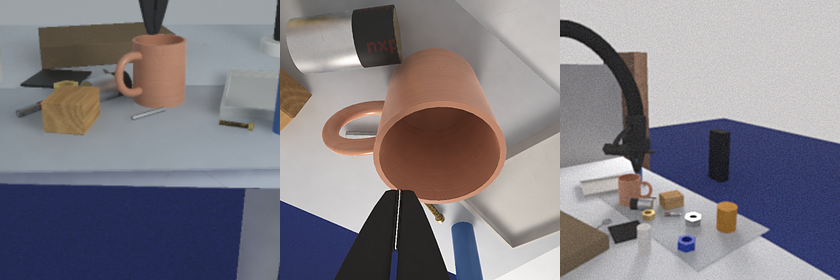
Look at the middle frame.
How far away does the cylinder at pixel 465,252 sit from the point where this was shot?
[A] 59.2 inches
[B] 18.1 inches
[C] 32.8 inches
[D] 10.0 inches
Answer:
[D] 10.0 inches
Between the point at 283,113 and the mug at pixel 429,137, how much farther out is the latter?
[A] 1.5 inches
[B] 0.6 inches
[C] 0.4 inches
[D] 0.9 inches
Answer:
[A] 1.5 inches
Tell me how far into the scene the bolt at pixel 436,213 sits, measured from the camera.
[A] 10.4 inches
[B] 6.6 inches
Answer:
[A] 10.4 inches
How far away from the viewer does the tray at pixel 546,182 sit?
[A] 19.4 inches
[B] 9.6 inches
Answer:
[B] 9.6 inches
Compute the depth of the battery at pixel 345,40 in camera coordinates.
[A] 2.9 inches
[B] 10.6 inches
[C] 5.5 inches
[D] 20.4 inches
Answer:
[C] 5.5 inches
